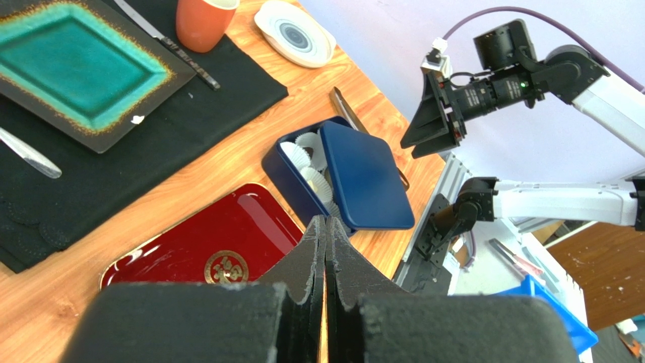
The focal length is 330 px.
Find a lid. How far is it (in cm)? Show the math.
Position in the image: (370, 197)
Endpoints: (346, 126), (381, 228)
Size in the image = sqrt((381 - 346)^2 + (228 - 126)^2) = 108 px
Actual size ≈ 18.7 cm
Distance = focal length * actual size / size in the image = 330 * 18.7 / 108 = 57.1 cm
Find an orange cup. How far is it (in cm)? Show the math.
Position in the image: (204, 15)
Endpoints: (176, 26), (227, 26)
Size in the image = 227 - 176 = 51 px
Actual size ≈ 8.1 cm
Distance = focal length * actual size / size in the image = 330 * 8.1 / 51 = 52.4 cm
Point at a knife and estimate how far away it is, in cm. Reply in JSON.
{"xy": [135, 15], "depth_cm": 51.3}
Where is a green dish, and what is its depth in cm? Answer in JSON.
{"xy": [90, 73], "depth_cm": 41.7}
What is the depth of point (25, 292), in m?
0.297
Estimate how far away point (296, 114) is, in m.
0.632
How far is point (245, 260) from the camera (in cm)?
42.8
